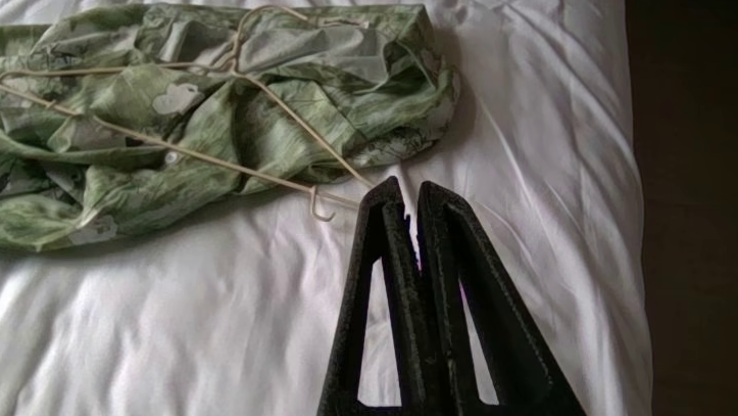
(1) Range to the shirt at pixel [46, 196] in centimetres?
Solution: 59.2 centimeters
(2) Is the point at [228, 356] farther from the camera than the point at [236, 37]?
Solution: no
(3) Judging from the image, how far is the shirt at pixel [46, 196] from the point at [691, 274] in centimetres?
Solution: 120.0 centimeters
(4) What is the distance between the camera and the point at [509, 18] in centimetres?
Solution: 79.1 centimeters
